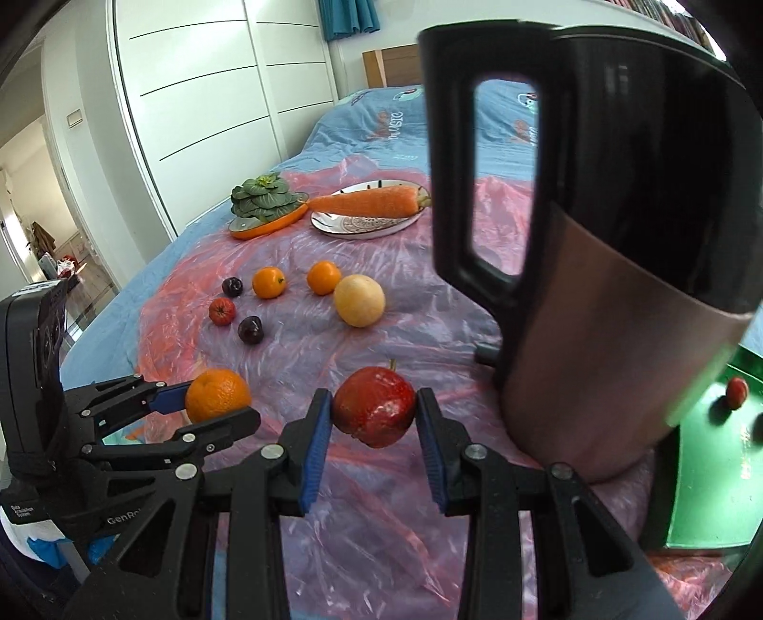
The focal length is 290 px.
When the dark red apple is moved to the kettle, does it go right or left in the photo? right
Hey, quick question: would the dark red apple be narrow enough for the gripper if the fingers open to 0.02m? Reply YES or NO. NO
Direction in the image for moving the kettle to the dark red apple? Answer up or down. down
